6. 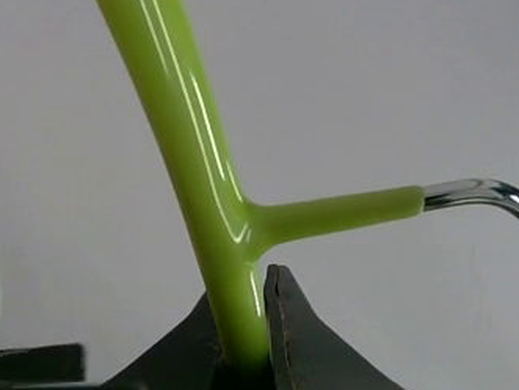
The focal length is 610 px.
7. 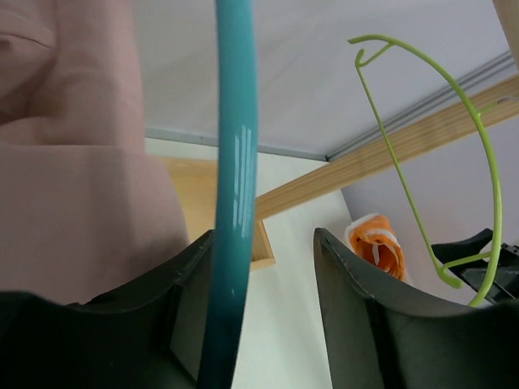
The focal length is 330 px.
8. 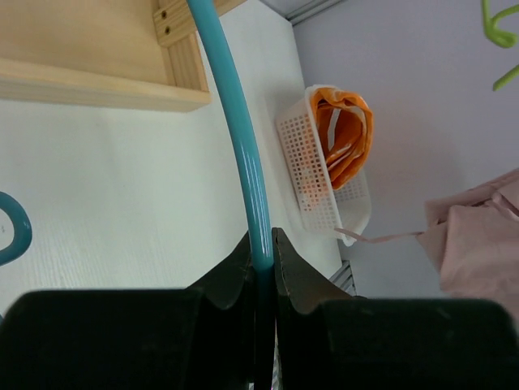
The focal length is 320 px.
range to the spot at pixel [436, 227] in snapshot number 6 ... 814mm
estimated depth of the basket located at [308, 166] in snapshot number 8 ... 671mm
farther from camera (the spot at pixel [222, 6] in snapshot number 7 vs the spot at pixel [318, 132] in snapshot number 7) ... the spot at pixel [318, 132] in snapshot number 7
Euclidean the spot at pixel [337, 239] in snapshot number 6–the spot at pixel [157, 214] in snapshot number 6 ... 240mm
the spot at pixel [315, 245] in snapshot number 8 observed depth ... 778mm
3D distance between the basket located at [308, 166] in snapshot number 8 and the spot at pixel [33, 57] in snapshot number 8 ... 491mm
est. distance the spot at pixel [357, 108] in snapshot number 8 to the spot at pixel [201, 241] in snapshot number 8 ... 383mm
